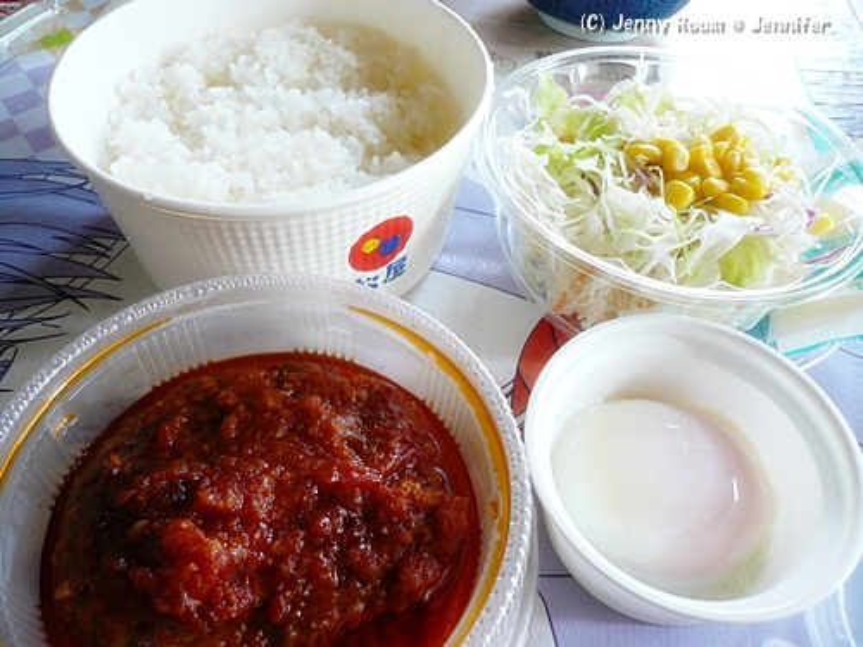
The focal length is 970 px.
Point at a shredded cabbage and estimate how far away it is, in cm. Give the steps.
Location: (636, 204)
Edge pixels: (508, 159), (812, 245)
Span in pixels = sqrt((812 - 508)^2 + (245 - 159)^2) = 316 px
True span ≈ 10.2 cm
Distance from the camera = focal length * true span / span in pixels = 970 * 10.2 / 316 = 31.3 cm
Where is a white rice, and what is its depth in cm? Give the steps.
Location: (278, 118)
Edge pixels: (109, 138), (451, 97)
Span in pixels = sqrt((451 - 109)^2 + (138 - 97)^2) = 344 px
True span ≈ 11.4 cm
Distance from the camera = focal length * true span / span in pixels = 970 * 11.4 / 344 = 32.1 cm
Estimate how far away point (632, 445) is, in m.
0.27
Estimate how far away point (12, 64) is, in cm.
40.1
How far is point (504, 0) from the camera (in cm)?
46.0
